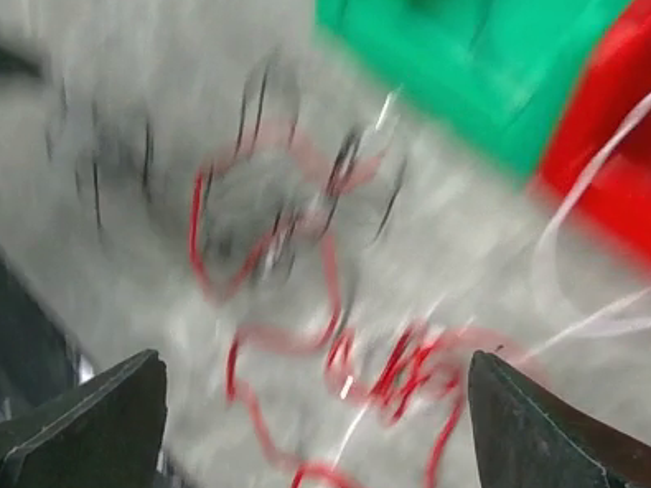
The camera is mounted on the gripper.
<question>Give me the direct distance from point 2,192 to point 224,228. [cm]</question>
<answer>roughly 16.4 cm</answer>
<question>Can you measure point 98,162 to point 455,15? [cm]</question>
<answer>roughly 21.1 cm</answer>
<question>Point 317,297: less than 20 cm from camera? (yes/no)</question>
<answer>no</answer>
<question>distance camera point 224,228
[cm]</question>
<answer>roughly 33.2 cm</answer>
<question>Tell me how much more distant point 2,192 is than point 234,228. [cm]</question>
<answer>roughly 7.3 cm</answer>
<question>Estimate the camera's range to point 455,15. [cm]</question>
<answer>roughly 29.8 cm</answer>
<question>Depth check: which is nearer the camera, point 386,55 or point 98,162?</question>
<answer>point 386,55</answer>
